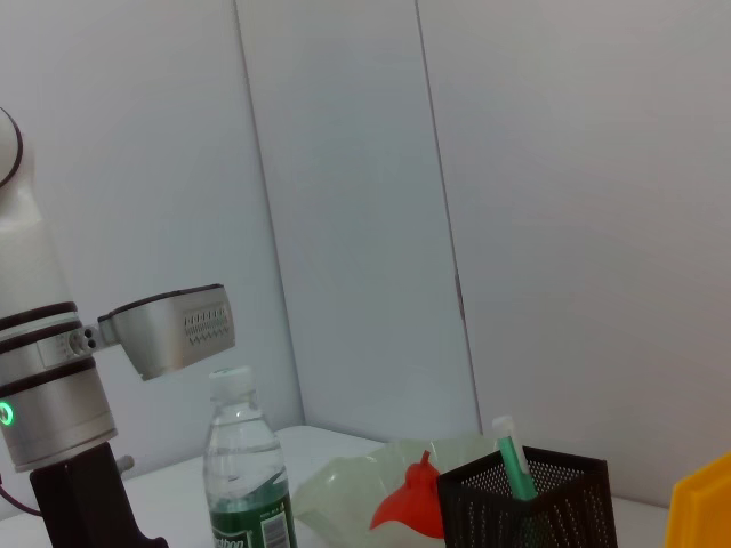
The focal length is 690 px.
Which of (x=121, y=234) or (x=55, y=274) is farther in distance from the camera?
(x=121, y=234)

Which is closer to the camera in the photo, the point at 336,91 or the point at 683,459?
the point at 683,459

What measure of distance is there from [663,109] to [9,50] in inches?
29.75

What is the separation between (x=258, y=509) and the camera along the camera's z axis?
0.493m

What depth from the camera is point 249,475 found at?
49.3cm

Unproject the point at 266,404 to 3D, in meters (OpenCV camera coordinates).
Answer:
(-0.161, 0.195, 1.042)

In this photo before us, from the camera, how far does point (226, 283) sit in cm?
101.0

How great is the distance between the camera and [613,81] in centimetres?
55.2

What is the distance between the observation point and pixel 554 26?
1.924 ft

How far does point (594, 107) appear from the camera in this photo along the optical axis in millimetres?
569

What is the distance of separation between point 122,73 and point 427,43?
1.472 feet

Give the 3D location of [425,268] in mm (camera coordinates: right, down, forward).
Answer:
(58, -7, 772)

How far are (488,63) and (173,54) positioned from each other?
51.5 centimetres

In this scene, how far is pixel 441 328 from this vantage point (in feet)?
2.517

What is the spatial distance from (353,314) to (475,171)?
29.9 cm

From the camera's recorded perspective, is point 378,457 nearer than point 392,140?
Yes

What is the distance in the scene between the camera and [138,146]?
942 mm

